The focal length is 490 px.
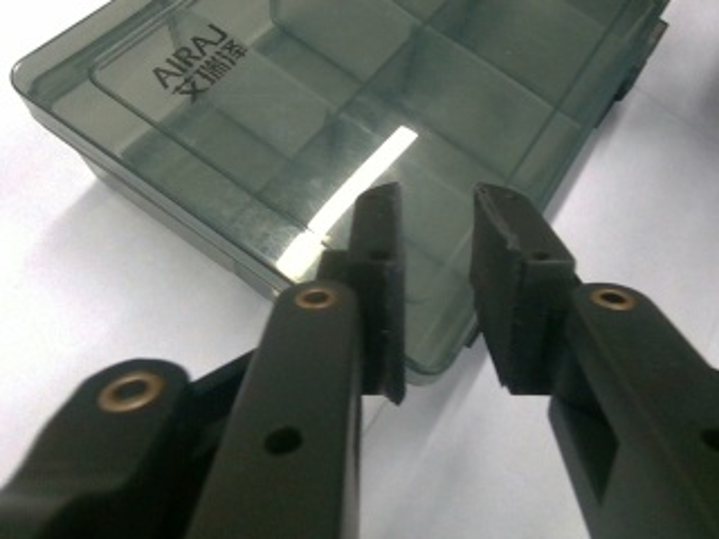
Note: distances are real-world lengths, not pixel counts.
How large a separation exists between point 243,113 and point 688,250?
181 millimetres

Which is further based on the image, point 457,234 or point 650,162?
point 650,162

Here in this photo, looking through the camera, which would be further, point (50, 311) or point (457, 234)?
point (50, 311)

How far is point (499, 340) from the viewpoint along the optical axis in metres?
0.092

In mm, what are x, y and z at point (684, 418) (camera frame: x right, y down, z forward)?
(37, 17, 52)

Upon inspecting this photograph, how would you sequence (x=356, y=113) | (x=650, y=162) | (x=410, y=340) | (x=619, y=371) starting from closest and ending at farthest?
(x=619, y=371) → (x=410, y=340) → (x=356, y=113) → (x=650, y=162)

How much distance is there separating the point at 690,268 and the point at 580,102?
0.295 feet

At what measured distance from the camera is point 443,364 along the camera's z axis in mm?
120

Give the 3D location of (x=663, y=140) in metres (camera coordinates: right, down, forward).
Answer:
(0.141, -0.060, 0.212)

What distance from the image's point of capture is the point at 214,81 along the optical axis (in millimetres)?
142

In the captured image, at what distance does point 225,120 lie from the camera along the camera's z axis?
0.451ft

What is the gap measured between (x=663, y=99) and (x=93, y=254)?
25.2 cm

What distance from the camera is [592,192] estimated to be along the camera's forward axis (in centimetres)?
19.6

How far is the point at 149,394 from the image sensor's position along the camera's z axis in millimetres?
63

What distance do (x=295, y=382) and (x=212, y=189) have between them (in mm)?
81

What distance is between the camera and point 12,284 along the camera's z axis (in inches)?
6.26

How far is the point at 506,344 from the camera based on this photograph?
0.088 metres

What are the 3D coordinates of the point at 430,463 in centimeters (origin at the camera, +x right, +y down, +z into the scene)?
(2.2, 6.1, 15.1)

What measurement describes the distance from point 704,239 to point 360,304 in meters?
0.186

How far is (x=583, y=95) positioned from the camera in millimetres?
157

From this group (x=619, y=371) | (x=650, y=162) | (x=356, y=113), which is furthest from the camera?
(x=650, y=162)

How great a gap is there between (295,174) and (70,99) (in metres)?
0.062
